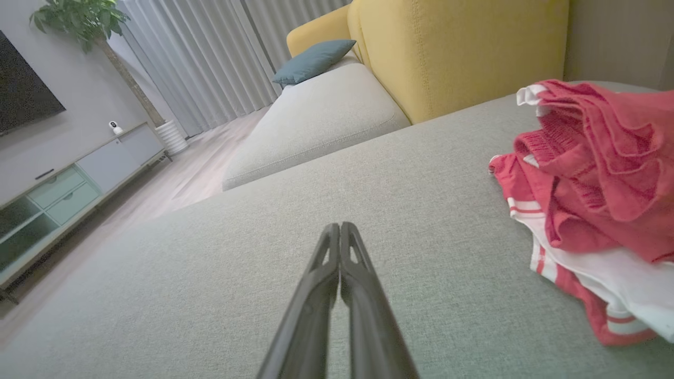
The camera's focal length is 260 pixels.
ok so the plant at pixel (79, 21) and the cabinet at pixel (79, 179), which one is further away from the camera in this shot
Answer in JSON.
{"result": "plant"}
I want to know how far the pillow at pixel (313, 60) is from the camera. Use feet. Answer in JSON.
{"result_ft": 5.2}
If I'm looking through this camera, how far away is the curtains at pixel (210, 52) in feet? Answer in JSON.
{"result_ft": 10.9}
Estimate depth: the spot at pixel (173, 28). Use feet. Answer in JSON.
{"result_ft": 10.4}
Tell me the distance from the viewpoint to the spot at pixel (322, 190). Use feet. Answer in JSON.
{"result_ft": 1.2}
the spot at pixel (383, 107) or the spot at pixel (297, 39) nearer to camera
Answer in JSON.
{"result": "spot at pixel (383, 107)"}
Is the spot at pixel (548, 59) located more distant from the camera compared to the spot at pixel (365, 25)? Answer in JSON.
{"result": false}
From the camera, how far is the spot at pixel (434, 82) in feet? Answer in JSON.
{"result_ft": 1.8}
